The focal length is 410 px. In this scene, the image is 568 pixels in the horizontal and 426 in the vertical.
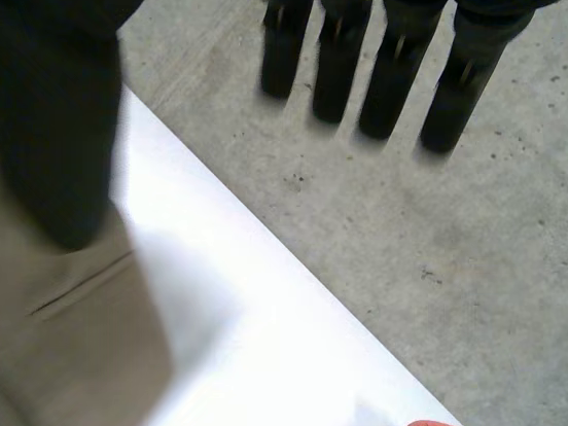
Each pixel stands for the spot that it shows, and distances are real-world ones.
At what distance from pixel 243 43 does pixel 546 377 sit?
0.575 m

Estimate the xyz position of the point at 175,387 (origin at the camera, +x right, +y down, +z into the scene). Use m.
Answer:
(-0.048, 0.077, 0.175)

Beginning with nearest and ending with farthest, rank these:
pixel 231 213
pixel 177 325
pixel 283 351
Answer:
1. pixel 177 325
2. pixel 283 351
3. pixel 231 213

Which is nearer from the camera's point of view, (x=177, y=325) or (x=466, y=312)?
(x=177, y=325)

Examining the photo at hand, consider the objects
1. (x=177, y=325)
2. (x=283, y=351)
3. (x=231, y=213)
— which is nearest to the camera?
(x=177, y=325)

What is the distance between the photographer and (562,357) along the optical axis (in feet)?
1.664

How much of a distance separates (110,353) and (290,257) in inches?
14.16

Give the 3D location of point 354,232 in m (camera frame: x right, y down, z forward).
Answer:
(0.091, 0.025, 0.528)

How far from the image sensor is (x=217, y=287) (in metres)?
0.283

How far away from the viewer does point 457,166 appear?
500 millimetres

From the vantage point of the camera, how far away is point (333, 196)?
20.72 inches

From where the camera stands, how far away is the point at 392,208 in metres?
0.517

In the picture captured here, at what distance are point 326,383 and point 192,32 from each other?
1.494ft

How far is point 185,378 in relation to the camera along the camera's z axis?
18.5cm

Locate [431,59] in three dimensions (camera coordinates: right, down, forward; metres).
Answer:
(0.177, -0.185, 0.490)

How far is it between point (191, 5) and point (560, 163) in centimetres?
49.6

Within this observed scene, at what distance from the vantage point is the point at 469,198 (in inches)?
19.78

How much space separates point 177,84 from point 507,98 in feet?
1.354

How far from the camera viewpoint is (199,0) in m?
0.524

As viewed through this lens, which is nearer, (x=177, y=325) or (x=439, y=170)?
(x=177, y=325)

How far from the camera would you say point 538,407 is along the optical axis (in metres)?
0.518

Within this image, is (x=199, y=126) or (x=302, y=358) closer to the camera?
(x=302, y=358)

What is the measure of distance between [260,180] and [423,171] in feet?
0.676
